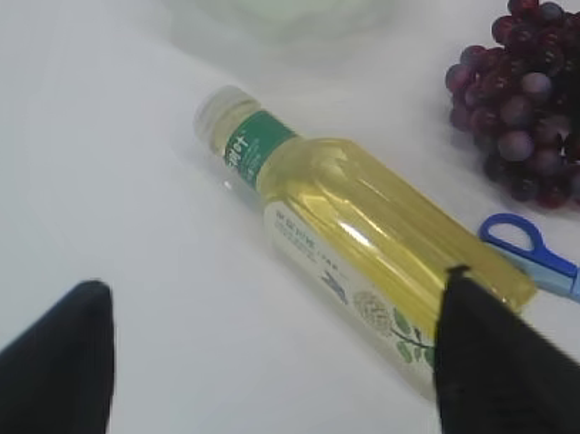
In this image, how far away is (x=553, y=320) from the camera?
0.390 m

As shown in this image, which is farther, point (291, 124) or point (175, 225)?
point (291, 124)

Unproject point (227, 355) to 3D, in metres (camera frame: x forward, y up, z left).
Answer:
(0.372, -0.071, 0.033)

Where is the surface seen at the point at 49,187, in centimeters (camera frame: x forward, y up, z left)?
(42.4, 1.8, 14.7)

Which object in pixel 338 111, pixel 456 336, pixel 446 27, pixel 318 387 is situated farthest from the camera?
pixel 446 27

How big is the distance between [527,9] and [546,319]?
0.188 meters

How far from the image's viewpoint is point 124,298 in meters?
0.387

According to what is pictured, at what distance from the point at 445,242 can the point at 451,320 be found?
240mm

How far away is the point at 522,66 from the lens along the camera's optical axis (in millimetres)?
409

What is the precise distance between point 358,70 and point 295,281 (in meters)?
0.170

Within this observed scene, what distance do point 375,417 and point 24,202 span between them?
0.768ft

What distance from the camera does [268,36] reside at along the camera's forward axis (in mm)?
499

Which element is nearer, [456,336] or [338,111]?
[456,336]

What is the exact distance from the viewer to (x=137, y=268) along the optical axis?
1.304 ft

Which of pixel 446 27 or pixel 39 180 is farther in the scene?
pixel 446 27

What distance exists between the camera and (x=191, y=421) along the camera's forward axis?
0.354 metres

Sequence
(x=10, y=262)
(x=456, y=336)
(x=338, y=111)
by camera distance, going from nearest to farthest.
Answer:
(x=456, y=336) < (x=10, y=262) < (x=338, y=111)

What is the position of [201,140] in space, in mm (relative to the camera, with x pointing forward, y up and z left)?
(417, 46, 53)

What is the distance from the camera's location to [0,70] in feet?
1.557

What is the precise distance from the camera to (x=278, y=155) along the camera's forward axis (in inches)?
14.84

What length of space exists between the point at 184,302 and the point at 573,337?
20.6cm

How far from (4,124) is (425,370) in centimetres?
30.1

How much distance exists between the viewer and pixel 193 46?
49.3 cm
